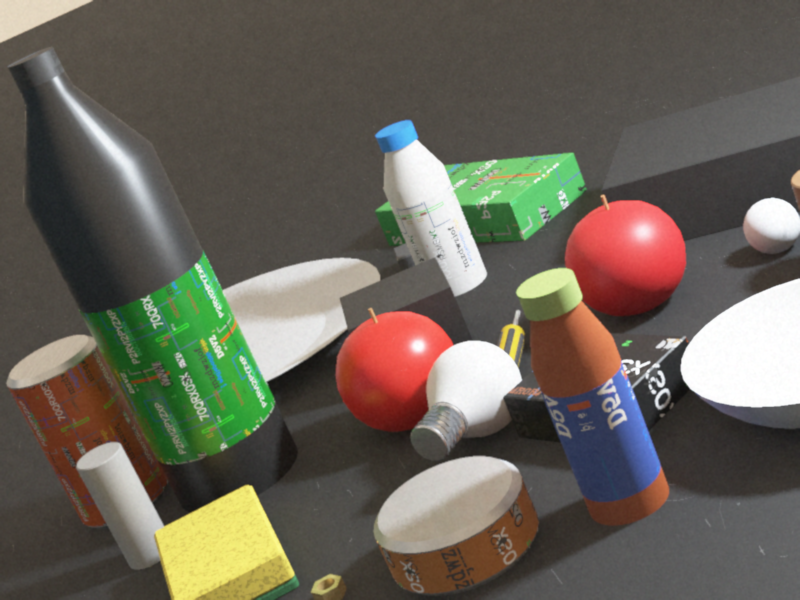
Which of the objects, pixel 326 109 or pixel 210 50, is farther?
pixel 210 50

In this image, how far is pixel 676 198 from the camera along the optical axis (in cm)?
101.9

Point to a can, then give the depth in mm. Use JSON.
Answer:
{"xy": [456, 526], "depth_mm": 721}

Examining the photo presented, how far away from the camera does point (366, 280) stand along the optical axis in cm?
116.8

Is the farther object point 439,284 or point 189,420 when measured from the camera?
point 439,284

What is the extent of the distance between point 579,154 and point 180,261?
540mm

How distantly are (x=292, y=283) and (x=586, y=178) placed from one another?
10.89 inches

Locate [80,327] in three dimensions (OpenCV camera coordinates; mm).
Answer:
(-326, 28, 1436)

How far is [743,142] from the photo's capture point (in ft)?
3.29

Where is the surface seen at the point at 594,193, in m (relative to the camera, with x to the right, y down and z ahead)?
(0.166, -0.091, 1.201)

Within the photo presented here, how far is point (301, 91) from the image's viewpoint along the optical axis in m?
2.11

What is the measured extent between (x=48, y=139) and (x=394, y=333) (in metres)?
0.24

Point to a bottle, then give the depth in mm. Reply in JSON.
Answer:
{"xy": [428, 208], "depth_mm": 1084}

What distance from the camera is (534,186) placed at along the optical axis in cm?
116.9

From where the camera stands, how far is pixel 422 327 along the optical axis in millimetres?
903

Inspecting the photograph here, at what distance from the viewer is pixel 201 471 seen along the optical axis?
0.92m

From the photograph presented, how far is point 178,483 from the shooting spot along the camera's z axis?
931 mm

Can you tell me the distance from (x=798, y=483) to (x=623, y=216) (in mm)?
268

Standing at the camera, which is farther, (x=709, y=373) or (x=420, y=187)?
(x=420, y=187)
